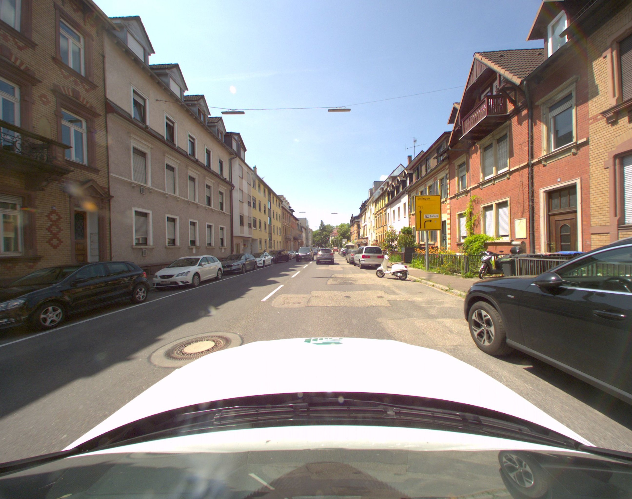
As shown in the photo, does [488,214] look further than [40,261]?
Yes

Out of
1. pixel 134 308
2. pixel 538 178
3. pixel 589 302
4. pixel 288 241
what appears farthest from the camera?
pixel 288 241

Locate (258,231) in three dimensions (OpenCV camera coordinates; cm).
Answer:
(-886, -242, 3403)

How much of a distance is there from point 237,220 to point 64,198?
15950 mm

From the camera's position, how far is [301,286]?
10080 mm

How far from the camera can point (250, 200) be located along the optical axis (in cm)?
2917

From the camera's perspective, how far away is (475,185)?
1383cm

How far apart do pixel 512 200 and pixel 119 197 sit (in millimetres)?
18751

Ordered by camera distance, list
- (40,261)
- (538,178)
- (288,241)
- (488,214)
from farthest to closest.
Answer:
(288,241), (488,214), (538,178), (40,261)

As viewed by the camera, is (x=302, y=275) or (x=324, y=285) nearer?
(x=324, y=285)

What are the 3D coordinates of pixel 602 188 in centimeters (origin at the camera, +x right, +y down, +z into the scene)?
(897, -187, 752)

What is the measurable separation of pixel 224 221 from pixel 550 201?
2289cm

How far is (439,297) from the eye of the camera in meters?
7.23

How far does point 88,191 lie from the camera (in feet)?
32.7

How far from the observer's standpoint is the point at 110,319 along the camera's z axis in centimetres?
592

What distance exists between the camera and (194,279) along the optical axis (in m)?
10.7

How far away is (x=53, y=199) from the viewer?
869 cm

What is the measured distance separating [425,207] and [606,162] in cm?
697

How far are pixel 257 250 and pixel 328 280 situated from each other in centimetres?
2387

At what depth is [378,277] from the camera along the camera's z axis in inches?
488

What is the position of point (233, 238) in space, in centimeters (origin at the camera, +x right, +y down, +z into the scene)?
(-914, -98, 2499)

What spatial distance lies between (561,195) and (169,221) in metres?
20.3

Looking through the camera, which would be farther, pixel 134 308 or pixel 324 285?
pixel 324 285
